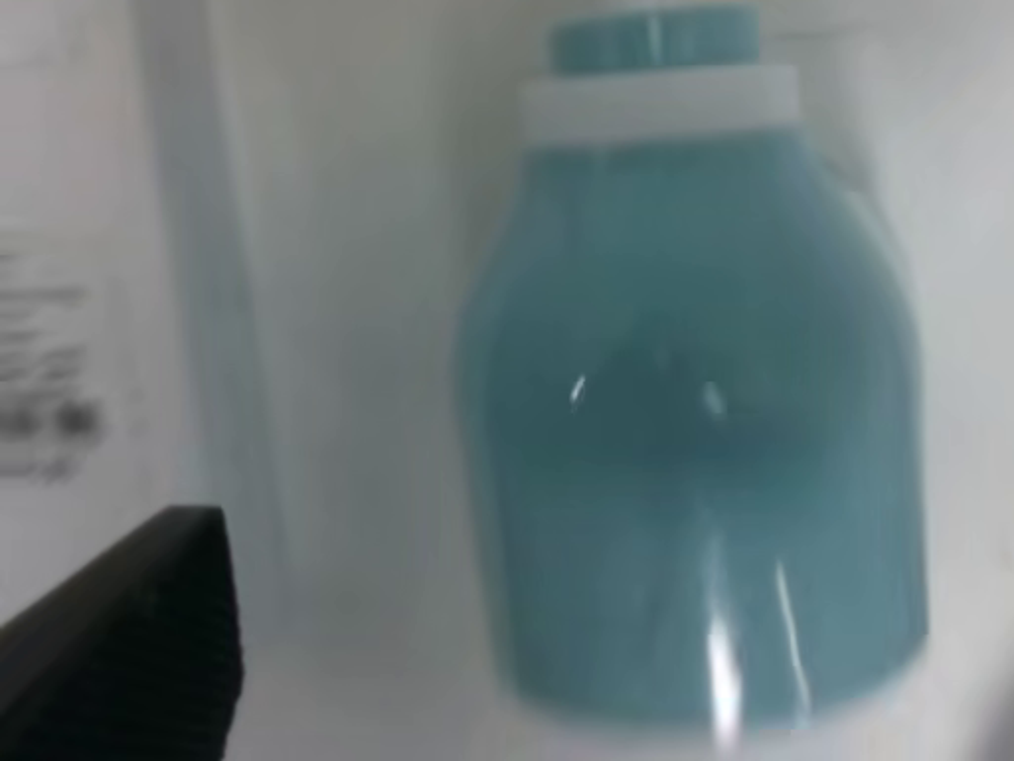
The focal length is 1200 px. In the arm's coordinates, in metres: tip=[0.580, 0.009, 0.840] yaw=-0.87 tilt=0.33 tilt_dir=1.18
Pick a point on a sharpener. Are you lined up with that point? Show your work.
Sharpener: at (692, 404)
Spot straight below the gripper: (711, 410)
Error right in the image ≈ -0.003 m
Error up in the image ≈ 0.001 m
Image right, in the arm's axes = (cos(yaw), sin(yaw)) = (cos(-0.87), sin(-0.87)) = (0.645, -0.764)
Image up, in the arm's axes = (-sin(yaw), cos(yaw)) = (0.764, 0.645)
Move = error right * image right + error up * image up = -0.003 * (0.645, -0.764) + 0.001 * (0.764, 0.645) = (-0.001, 0.003) m
Goal = tip + move = (0.580, 0.009) + (-0.001, 0.003) = (0.579, 0.012) m
Length of the move = sqrt((-0.001)^2 + 0.003^2) = 0.003 m
Lined up (within 0.02 m)? 0.003 < 0.02, so yes
